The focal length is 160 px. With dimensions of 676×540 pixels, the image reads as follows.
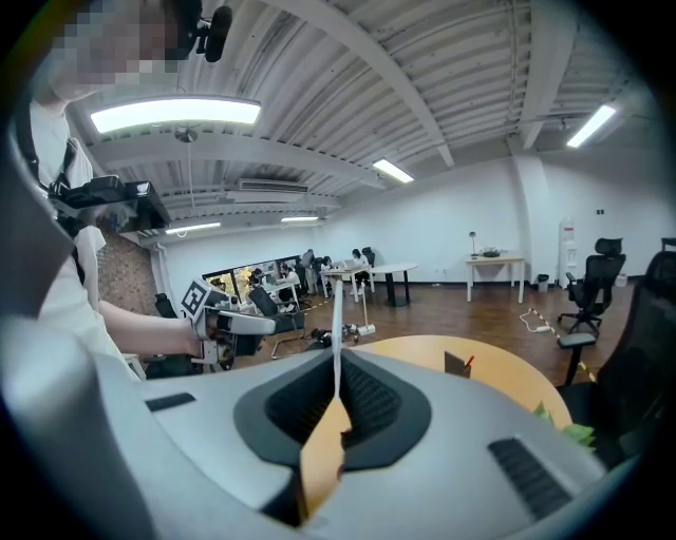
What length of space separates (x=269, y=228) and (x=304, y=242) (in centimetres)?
158.4

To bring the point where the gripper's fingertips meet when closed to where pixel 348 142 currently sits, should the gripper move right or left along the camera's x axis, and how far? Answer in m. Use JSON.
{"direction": "right", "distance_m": 0.188}

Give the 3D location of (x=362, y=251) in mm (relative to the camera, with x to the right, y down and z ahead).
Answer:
(765, -480, 4655)

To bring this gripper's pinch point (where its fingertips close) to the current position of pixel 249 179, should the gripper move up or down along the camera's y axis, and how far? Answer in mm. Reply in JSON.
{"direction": "up", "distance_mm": 1635}

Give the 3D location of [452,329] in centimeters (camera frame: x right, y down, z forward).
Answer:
(157.5, 84.7, 180.4)

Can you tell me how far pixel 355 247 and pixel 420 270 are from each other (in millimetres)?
2168

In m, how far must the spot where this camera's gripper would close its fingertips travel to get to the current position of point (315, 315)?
3.473

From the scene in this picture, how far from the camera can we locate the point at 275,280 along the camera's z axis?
3.712 m

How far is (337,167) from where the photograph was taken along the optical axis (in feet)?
8.794

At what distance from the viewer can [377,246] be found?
4523mm

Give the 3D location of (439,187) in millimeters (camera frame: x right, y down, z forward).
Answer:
(2301, -1805, 2964)

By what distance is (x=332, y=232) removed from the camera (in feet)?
18.744

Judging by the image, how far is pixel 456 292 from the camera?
2.832m

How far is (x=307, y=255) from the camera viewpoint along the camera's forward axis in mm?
5050

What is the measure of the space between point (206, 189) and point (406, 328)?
422.3 centimetres

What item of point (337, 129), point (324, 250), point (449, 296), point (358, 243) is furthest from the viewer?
point (324, 250)

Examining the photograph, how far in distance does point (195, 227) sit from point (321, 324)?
3450 mm

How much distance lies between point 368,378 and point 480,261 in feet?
10.208

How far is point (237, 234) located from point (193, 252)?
1448 millimetres

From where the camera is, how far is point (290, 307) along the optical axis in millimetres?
3708

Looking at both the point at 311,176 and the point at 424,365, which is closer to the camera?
the point at 424,365

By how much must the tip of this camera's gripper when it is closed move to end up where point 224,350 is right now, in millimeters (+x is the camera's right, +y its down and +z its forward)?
(-207, 105, 138)

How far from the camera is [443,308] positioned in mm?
2417

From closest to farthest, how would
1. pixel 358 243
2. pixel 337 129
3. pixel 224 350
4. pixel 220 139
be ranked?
pixel 224 350 → pixel 220 139 → pixel 337 129 → pixel 358 243

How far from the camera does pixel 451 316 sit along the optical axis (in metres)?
2.093

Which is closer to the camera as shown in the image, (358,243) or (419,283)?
(419,283)

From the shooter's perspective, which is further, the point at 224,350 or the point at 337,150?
the point at 337,150
